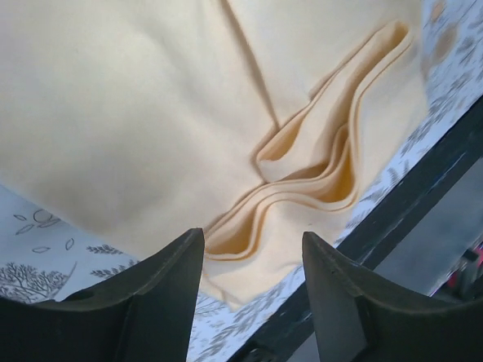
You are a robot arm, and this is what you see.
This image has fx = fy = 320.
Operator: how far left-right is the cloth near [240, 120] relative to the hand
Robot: left by 0.007 m
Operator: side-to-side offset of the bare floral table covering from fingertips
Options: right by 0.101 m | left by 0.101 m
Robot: left by 0.101 m
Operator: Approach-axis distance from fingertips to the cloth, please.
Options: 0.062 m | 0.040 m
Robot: 0.062 m
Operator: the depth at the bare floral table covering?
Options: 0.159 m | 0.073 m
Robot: 0.159 m
